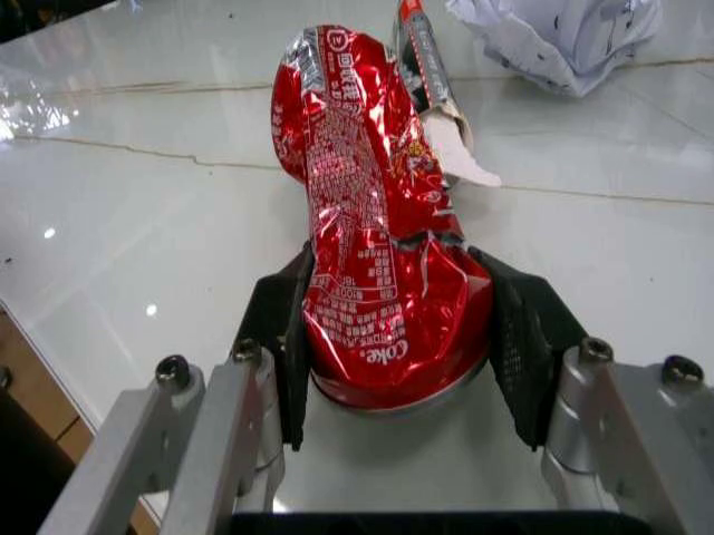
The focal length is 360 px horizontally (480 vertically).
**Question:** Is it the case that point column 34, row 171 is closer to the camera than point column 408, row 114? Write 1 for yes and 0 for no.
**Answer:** 0

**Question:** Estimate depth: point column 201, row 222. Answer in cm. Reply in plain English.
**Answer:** Around 19.1 centimetres.

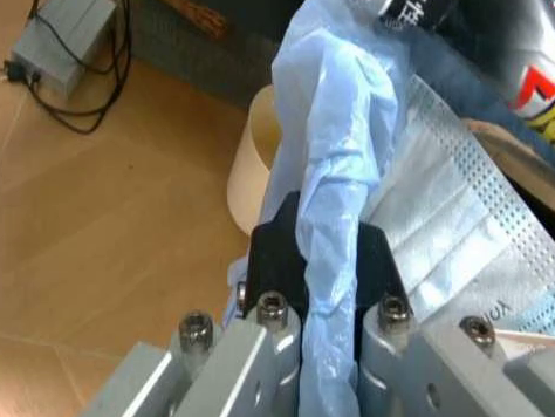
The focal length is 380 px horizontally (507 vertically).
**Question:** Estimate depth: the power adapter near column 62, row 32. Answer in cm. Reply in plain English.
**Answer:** Around 90.8 centimetres.

